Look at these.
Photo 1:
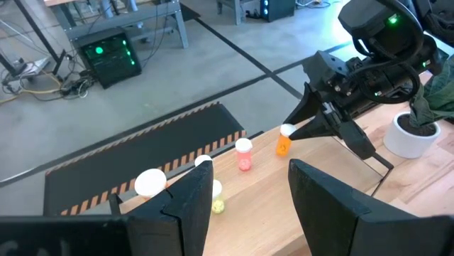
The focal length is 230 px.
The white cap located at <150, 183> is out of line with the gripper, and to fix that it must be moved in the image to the right.
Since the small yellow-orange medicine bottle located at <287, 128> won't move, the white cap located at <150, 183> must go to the right in the image to meet it.
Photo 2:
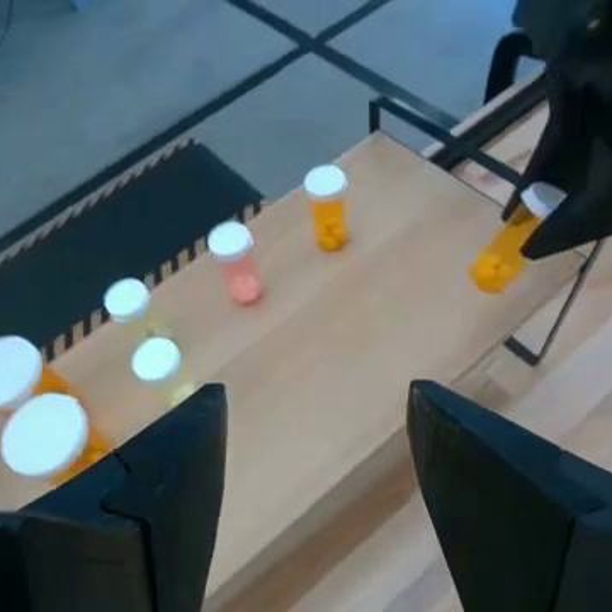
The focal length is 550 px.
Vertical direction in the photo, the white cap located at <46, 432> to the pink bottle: up.
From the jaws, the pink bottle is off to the left as seen in the photo.
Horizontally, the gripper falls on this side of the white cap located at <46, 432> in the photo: right
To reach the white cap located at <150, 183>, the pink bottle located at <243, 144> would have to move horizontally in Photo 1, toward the left.
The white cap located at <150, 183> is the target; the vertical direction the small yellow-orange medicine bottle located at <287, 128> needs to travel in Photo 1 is down.
